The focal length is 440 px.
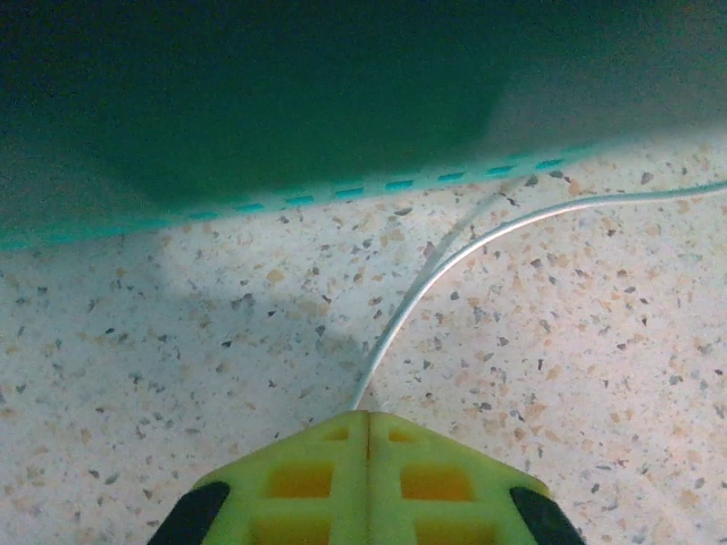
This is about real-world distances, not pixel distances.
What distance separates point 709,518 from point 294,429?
95mm

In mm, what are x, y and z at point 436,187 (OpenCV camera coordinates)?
(19, -21, 113)

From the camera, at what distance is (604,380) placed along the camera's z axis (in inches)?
4.07

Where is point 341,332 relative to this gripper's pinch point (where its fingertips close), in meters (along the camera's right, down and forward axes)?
(-0.007, -0.020, 0.015)

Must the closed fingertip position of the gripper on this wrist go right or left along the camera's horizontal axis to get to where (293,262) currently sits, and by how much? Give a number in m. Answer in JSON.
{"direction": "left", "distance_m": 0.019}

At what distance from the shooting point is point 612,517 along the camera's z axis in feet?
0.322

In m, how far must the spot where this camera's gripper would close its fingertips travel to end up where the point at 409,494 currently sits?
0.022

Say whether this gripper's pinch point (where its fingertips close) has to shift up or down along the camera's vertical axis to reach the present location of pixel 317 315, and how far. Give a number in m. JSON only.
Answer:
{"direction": "up", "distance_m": 0.024}

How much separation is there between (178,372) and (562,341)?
0.093 m

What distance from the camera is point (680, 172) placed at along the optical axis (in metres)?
0.111

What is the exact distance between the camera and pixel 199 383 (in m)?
0.107

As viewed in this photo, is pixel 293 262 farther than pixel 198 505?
Yes

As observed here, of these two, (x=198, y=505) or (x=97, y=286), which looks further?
(x=97, y=286)

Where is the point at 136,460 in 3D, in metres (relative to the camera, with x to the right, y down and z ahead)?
(-0.054, 0.045, 0.105)

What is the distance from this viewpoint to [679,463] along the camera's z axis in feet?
0.326

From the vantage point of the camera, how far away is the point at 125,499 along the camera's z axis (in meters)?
0.103

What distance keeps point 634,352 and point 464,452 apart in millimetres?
59

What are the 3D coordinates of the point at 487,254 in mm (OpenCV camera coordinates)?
(31, -4, 110)

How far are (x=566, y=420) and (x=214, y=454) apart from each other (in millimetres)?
83

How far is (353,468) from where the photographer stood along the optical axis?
6.7cm

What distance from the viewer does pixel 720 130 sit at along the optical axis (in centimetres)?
11.2

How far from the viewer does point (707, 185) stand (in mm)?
110

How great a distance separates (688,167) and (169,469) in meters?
0.148

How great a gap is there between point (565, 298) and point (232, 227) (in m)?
0.085
